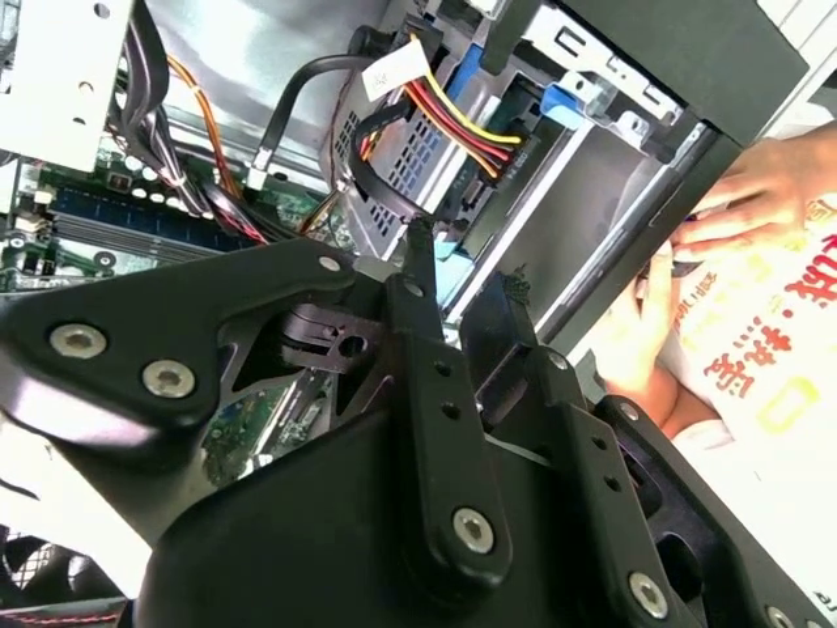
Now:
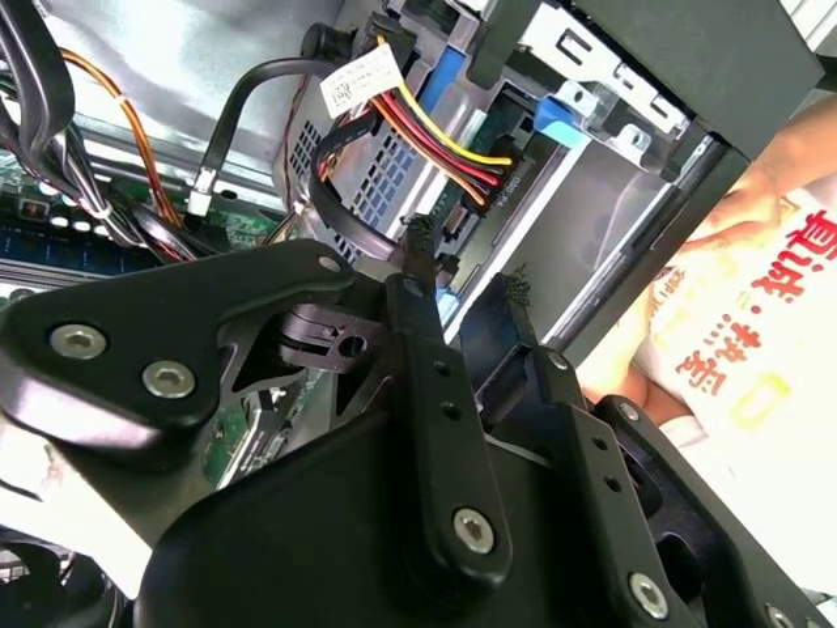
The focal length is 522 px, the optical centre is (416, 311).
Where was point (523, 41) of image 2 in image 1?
[526, 36]
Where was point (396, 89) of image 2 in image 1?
[424, 78]
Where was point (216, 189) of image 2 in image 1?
[270, 170]
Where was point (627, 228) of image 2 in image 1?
[628, 206]
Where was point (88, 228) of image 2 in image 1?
[161, 199]
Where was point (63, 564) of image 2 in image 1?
hidden
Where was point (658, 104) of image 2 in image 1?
[650, 92]
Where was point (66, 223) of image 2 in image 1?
[144, 194]
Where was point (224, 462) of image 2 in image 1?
[265, 418]
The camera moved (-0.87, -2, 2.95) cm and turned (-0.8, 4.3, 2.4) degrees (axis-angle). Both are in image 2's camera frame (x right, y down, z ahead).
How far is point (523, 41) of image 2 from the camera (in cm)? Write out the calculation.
In image 1: (526, 36)
Lens distortion: small
Without the rotation = (526, 36) rotated by (0.8, -4.3, -2.4) degrees = (475, 26)
Disparity in x = 475 - 523 = -48 px
Pixels from centre = 475 - 416 = 59 px
Depth = (focal length * move right - pixels from centre * move ahead) / disparity = (522 * (-0.87) - 59 * 2.95) / (-48) = (-454.14 - 174.05) / (-48) = -628.19 / (-48) = 13.1 cm
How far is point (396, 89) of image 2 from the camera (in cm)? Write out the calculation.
In image 1: (424, 78)
Lens distortion: small
Without the rotation = (424, 78) rotated by (0.8, -4.3, -2.4) degrees = (375, 69)
Disparity in x = 375 - 396 = -21 px
Pixels from centre = 375 - 416 = -41 px
Depth = (focal length * move right - pixels from centre * move ahead) / disparity = (522 * (-0.87) - (-41) * 2.95) / (-21) = (-454.14 - (-120.95)) / (-21) = -333.19 / (-21) = 15.9 cm
